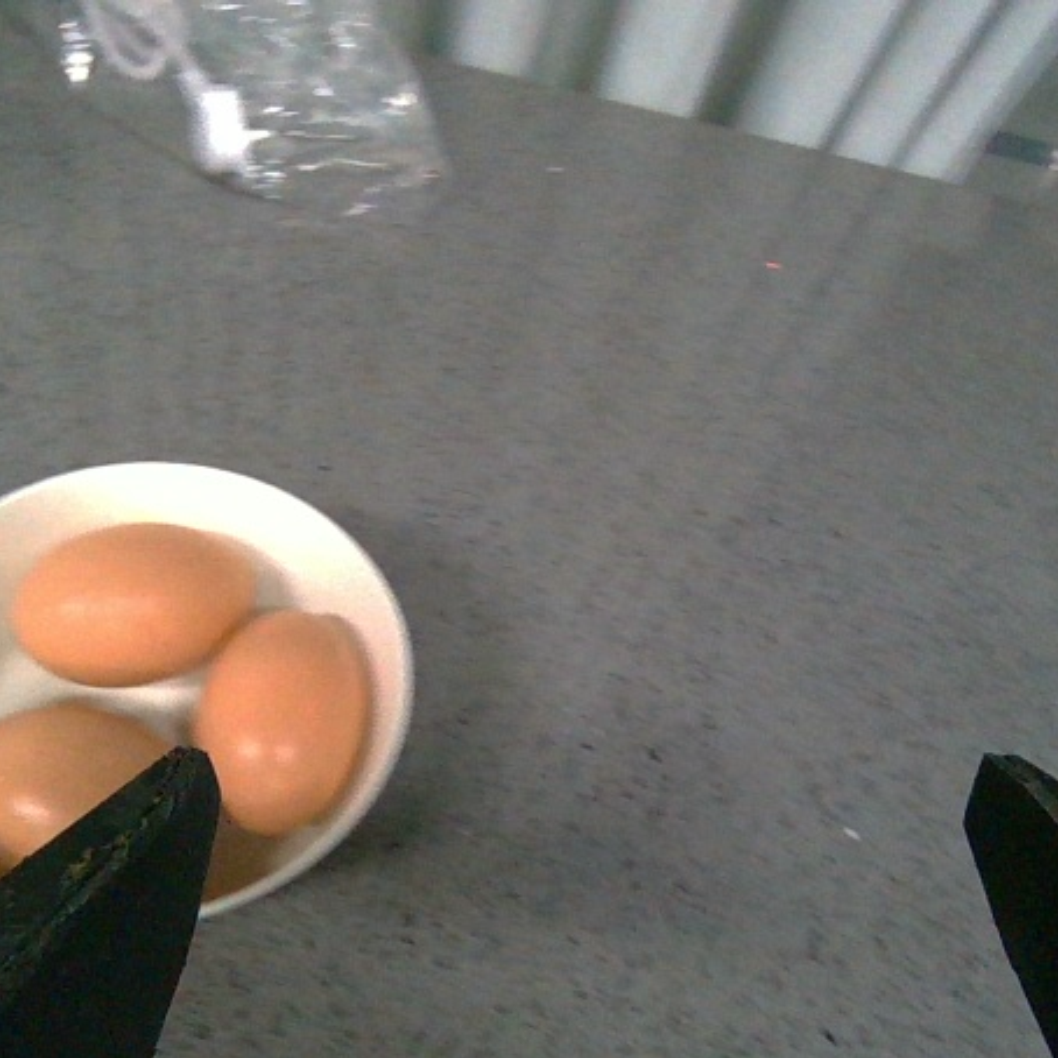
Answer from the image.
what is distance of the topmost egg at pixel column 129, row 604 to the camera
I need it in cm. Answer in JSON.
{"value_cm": 22.4}
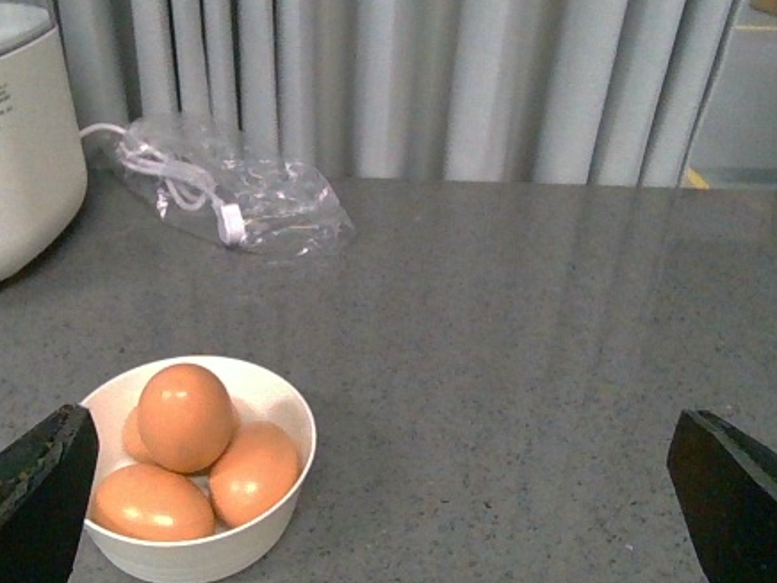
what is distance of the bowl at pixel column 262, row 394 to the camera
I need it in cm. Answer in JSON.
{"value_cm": 37.0}
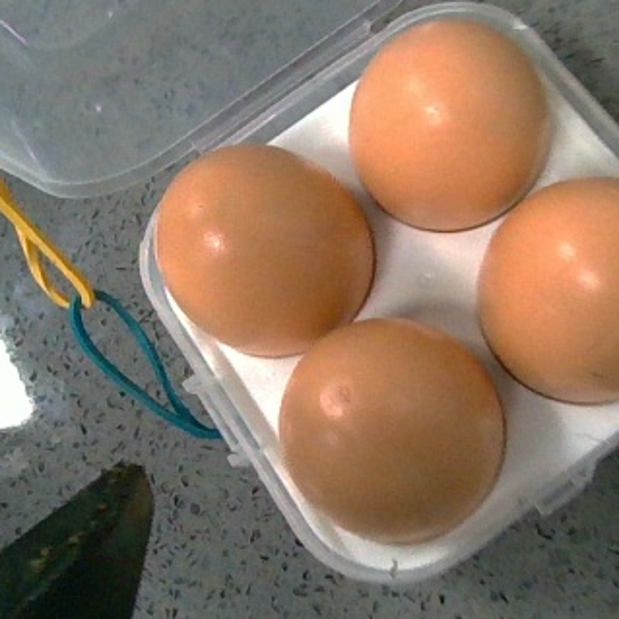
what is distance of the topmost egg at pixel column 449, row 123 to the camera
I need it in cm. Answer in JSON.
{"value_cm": 14.4}
